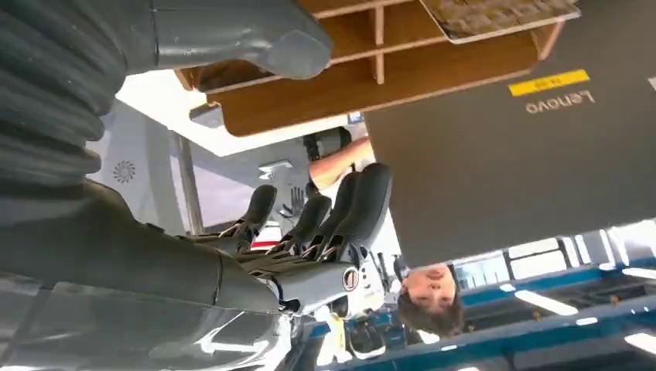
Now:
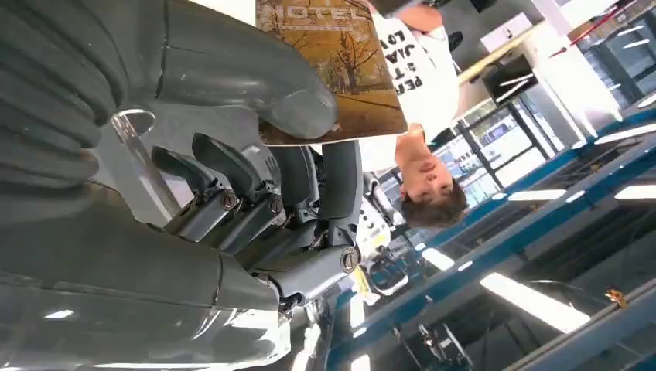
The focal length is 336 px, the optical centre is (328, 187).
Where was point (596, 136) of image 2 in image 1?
[627, 264]
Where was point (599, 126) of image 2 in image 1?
[634, 256]
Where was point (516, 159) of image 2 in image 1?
[536, 256]
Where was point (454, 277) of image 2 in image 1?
[433, 356]
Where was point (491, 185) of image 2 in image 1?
[503, 272]
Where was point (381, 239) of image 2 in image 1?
[372, 302]
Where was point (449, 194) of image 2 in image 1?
[447, 307]
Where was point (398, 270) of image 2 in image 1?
[379, 334]
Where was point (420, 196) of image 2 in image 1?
[419, 299]
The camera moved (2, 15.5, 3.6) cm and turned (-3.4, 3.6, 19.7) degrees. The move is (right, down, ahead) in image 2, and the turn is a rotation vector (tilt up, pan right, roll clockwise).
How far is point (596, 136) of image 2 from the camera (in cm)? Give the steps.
Match in image 1: (627, 264)
Lens distortion: small
Without the rotation = (627, 264) rotated by (3.4, -3.6, -19.7) degrees = (595, 145)
Shift in y = 145 - 136 = 9 px, too small to triangulate
Depth by eye ≈ 544.5 cm
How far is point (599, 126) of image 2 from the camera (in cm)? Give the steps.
Match in image 1: (634, 256)
Lens distortion: small
Without the rotation = (634, 256) rotated by (3.4, -3.6, -19.7) degrees = (599, 135)
Shift in y = 135 - 126 = 9 px, too small to triangulate
Depth by eye ≈ 543.9 cm
